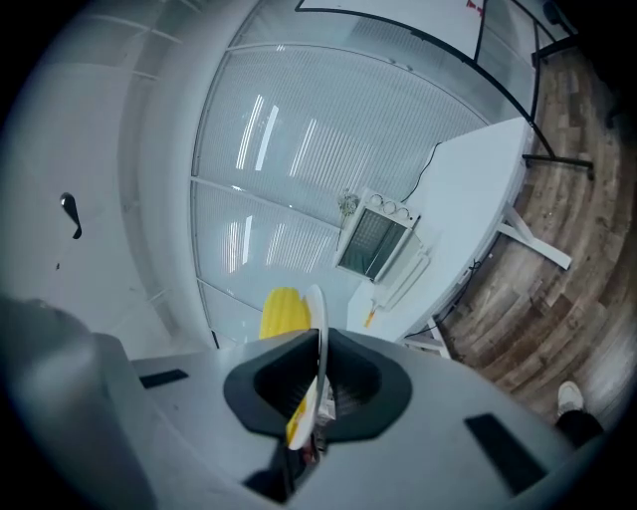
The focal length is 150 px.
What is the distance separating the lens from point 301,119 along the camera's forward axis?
2.304ft

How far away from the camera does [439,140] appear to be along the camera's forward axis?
1.975 feet

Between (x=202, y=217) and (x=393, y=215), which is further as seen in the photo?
(x=202, y=217)

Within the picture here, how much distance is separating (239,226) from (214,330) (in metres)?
2.12

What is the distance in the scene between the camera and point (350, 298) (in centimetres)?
117.4

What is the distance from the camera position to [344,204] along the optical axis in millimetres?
701

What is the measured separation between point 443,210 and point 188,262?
2.23 metres

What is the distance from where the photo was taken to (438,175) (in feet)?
1.68

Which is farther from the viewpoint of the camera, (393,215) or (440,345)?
(440,345)

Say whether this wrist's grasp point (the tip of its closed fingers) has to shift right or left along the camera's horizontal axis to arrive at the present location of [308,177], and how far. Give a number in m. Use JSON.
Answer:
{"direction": "left", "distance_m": 0.068}

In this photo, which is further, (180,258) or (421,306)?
(180,258)

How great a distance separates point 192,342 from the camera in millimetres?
2576

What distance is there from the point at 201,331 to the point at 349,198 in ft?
11.06

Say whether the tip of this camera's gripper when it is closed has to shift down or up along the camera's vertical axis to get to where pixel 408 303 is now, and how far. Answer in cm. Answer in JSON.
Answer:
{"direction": "down", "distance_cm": 11.7}

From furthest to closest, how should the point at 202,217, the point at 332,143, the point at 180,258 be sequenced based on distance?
1. the point at 180,258
2. the point at 202,217
3. the point at 332,143

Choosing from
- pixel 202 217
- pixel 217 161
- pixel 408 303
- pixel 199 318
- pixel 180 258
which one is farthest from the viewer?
pixel 199 318

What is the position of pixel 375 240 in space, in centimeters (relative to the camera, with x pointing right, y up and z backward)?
(26.3, 6.8, -68.5)

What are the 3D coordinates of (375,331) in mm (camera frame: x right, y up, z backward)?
(243, -335, -595)

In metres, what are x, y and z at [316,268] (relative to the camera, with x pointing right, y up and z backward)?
(-0.032, -0.103, -1.121)

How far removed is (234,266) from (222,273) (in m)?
0.23

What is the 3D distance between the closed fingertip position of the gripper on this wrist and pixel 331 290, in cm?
110.6

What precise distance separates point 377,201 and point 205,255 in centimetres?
160.0

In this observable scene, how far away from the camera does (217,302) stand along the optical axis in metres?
1.63

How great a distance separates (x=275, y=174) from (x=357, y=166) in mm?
517

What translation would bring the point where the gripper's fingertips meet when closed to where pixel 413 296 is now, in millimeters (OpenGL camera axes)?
(326, -89, -350)

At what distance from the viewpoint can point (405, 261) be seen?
597mm

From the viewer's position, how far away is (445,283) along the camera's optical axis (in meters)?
0.34
